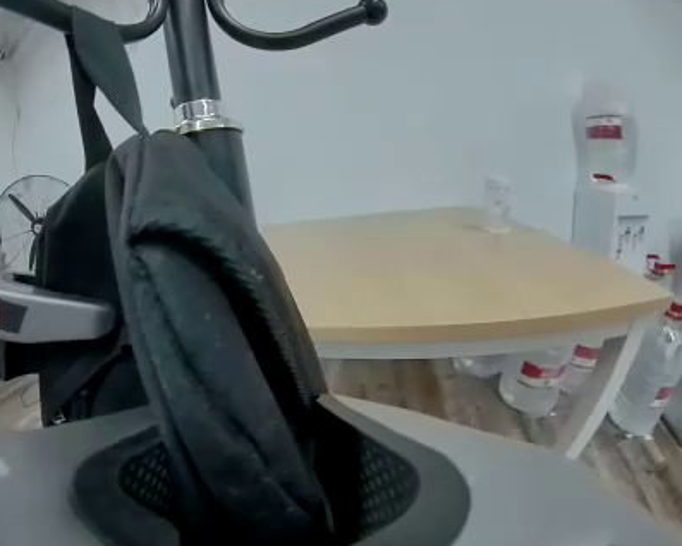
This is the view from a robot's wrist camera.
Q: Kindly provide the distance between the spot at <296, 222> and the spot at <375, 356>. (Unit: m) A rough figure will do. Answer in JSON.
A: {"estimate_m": 1.01}
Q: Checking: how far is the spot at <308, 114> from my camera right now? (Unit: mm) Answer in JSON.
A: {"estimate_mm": 1088}
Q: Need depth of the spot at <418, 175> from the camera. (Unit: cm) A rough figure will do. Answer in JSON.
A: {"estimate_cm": 117}
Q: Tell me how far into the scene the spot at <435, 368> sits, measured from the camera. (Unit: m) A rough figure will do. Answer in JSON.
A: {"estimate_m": 1.34}
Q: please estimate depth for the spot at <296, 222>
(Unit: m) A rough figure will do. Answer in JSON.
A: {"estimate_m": 1.26}
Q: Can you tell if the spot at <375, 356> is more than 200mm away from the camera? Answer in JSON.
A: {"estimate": true}
